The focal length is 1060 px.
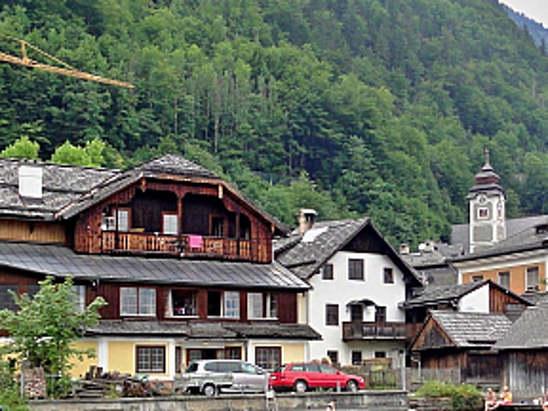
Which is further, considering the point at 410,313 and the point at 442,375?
the point at 410,313

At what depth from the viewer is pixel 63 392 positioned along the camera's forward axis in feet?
149

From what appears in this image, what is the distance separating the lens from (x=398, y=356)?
72.8m

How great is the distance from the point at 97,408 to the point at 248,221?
27471 mm

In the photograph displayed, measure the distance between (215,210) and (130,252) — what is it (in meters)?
7.50

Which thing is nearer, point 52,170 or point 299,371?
point 299,371

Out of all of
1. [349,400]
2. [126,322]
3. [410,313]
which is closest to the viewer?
[349,400]

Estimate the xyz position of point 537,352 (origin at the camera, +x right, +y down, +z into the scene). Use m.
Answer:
(14.98, 8.36, 59.05)

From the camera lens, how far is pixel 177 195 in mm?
66021

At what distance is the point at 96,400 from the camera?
1726 inches

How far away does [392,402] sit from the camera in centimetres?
5235

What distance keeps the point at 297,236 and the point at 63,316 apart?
33.9 metres

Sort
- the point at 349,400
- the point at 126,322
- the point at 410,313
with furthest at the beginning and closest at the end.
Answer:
the point at 410,313 → the point at 126,322 → the point at 349,400

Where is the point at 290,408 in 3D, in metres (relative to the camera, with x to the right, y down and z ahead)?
(0.72, 9.26, 48.03)

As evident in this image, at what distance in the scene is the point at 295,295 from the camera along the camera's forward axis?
67.8 m

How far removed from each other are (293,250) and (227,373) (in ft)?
74.7

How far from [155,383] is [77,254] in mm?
12003

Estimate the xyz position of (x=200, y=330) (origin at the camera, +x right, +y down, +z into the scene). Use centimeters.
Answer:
(-426, 726, 6178)

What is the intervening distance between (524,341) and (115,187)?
25288 millimetres

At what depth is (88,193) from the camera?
212ft

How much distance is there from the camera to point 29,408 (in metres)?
41.2

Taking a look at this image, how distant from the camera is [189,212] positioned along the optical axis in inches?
2646
